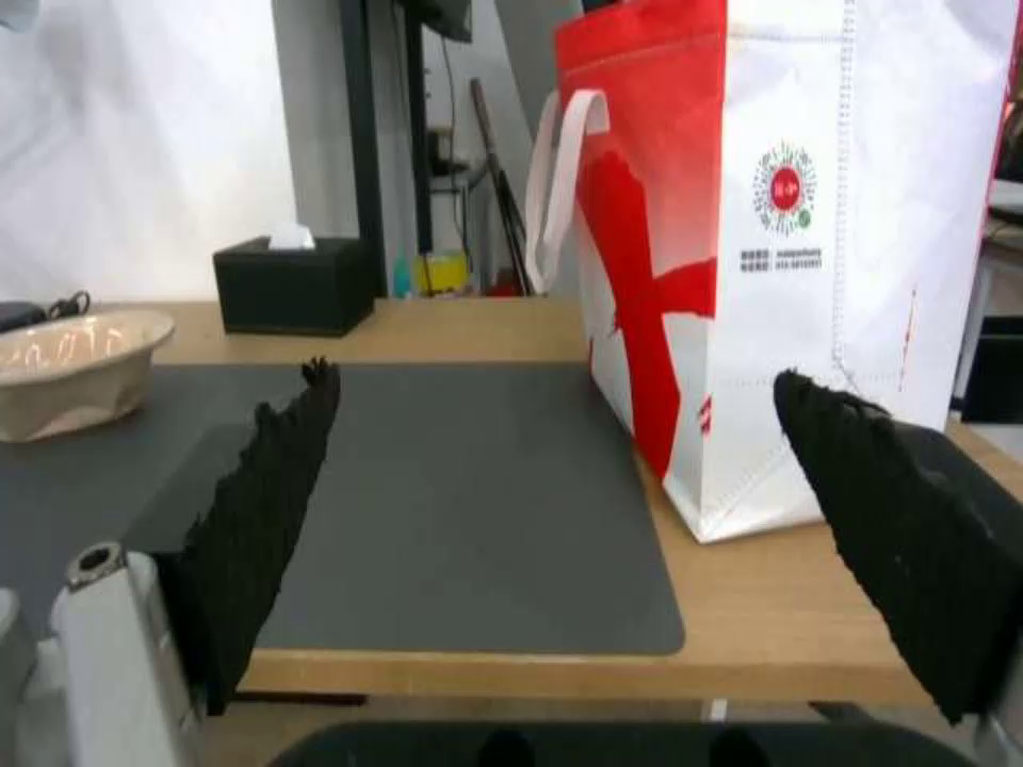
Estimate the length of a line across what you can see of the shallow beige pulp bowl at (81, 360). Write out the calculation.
Actual size ≈ 12.5 cm
Edges: (72, 318), (96, 423)
Size in the image = √((96 − 72)² + (423 − 318)²) = 108 px
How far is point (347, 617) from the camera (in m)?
0.359
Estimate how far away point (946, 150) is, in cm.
35.2
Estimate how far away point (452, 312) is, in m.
0.858
